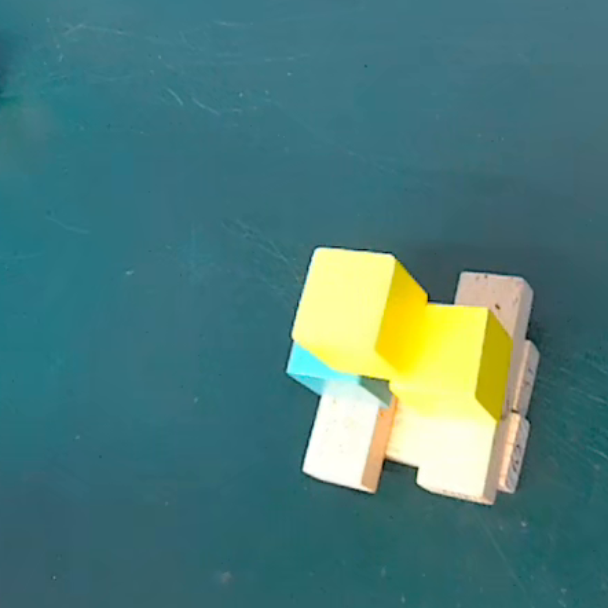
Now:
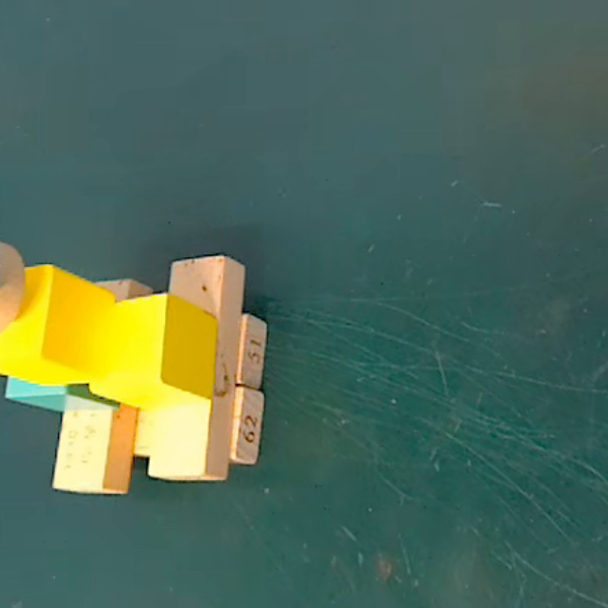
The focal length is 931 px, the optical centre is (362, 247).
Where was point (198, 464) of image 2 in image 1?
[476, 485]
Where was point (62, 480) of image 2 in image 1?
[313, 465]
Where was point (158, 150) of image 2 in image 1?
[429, 151]
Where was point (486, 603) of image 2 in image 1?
out of view
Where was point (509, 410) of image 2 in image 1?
out of view
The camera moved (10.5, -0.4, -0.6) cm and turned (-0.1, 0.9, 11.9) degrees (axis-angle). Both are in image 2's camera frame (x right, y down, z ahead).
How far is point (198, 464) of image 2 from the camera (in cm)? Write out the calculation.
Match in image 1: (476, 485)
Lens distortion: small, but non-square pixels can throw off triangulation
Depth by eye ≈ 32.2 cm
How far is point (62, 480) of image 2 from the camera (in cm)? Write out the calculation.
Match in image 1: (313, 465)
Lens distortion: small, but non-square pixels can throw off triangulation
Depth by eye ≈ 34.8 cm
